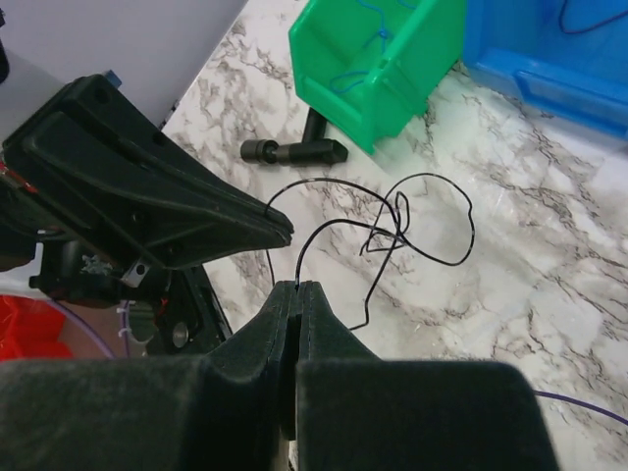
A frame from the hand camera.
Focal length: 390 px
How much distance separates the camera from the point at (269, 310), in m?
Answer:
It's about 0.107 m away.
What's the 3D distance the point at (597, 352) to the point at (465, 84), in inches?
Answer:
approx 8.7 in
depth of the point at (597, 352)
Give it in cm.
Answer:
About 23.4 cm.
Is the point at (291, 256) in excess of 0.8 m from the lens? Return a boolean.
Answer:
false
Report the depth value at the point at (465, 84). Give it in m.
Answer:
Around 0.318 m.
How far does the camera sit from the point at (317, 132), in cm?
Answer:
It's 38.6 cm away.
